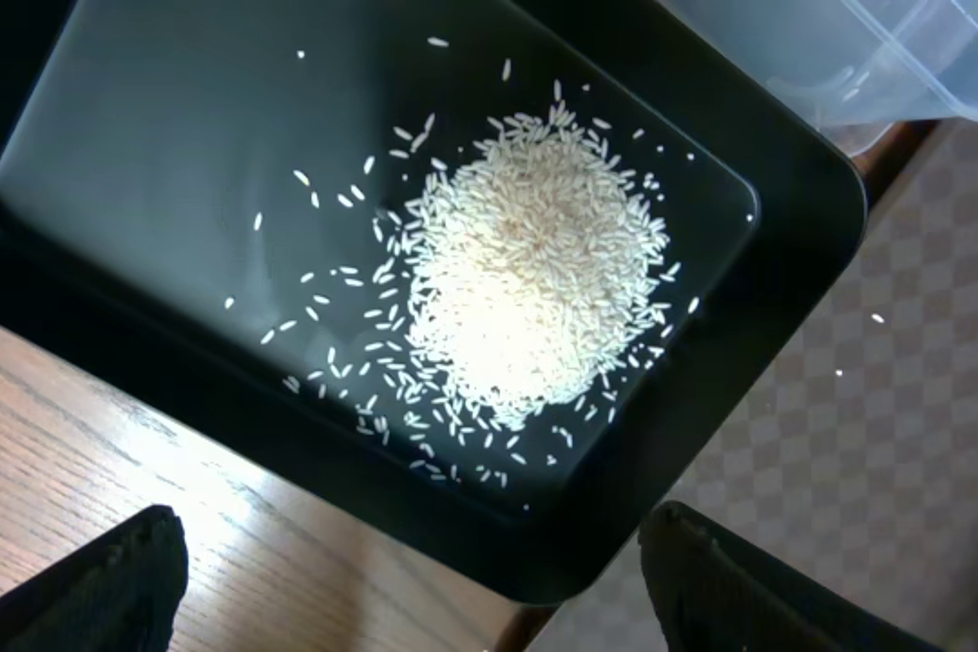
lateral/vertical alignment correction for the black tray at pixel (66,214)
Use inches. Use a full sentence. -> To point right at the black tray at pixel (66,214), I need to shift 4.8 inches to the left and 0.6 inches up.
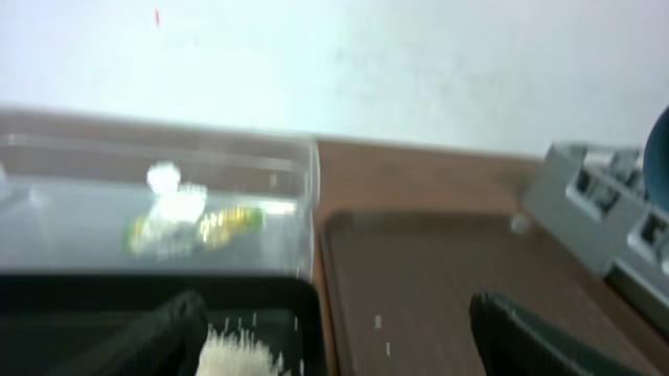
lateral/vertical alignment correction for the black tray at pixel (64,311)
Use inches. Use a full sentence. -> To point right at the black tray at pixel (64,311), I need to shift 8.2 inches to the left and 4.9 inches down.
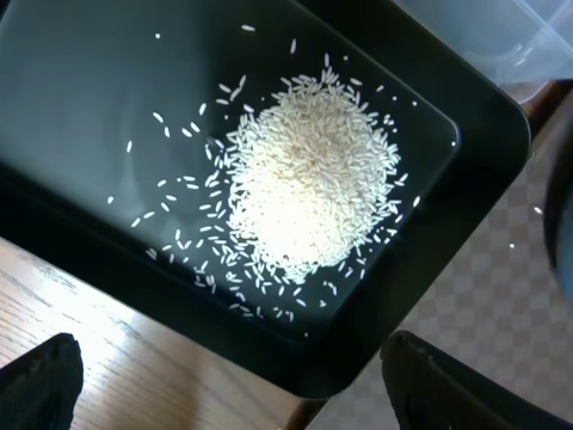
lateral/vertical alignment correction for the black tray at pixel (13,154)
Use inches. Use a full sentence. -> To point right at the black tray at pixel (13,154), I need to shift 4.6 inches to the left and 0.4 inches up.
